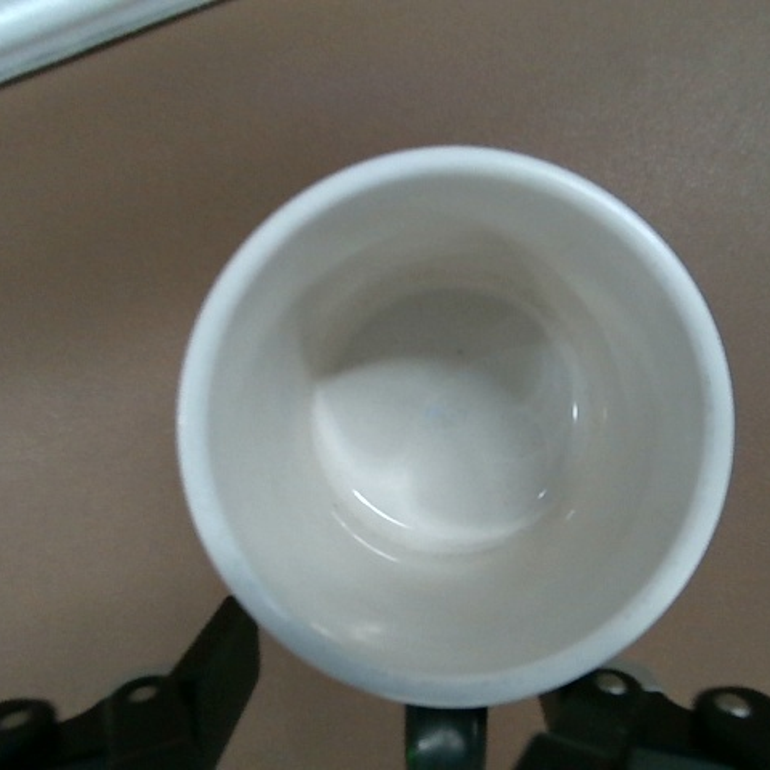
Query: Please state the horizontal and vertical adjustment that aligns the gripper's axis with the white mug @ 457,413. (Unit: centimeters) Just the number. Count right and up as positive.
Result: (+1.7, +5.1)
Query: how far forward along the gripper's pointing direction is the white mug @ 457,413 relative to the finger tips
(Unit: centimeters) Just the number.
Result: 1.8
